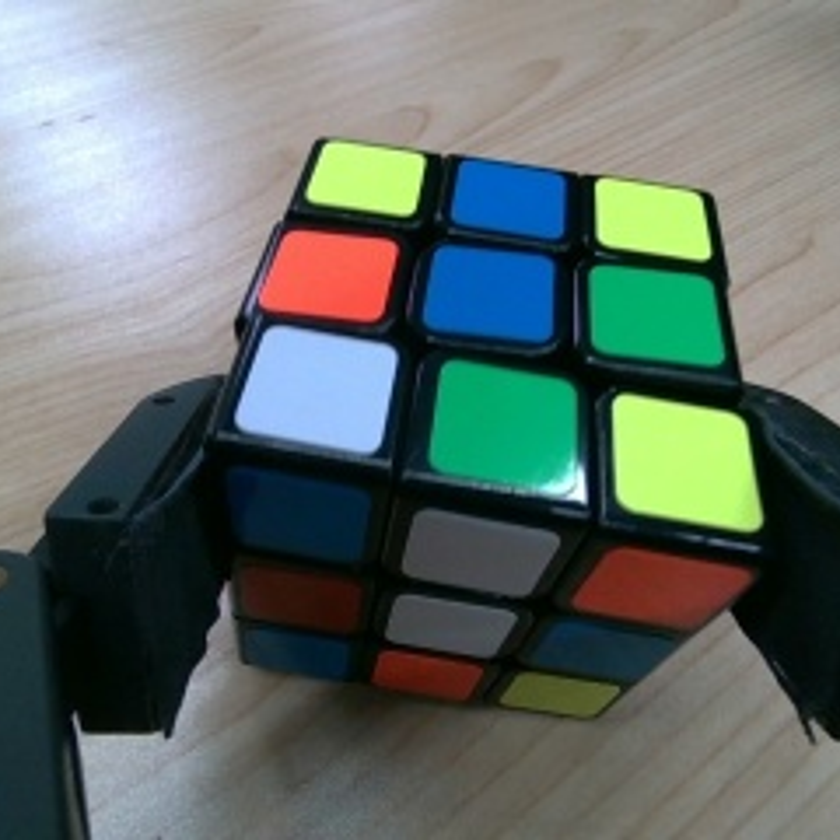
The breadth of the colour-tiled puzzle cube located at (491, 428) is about 5.3 centimeters.
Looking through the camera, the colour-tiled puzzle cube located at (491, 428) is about 7.4 centimeters away.
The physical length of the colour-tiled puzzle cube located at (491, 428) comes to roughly 7.5 centimeters.
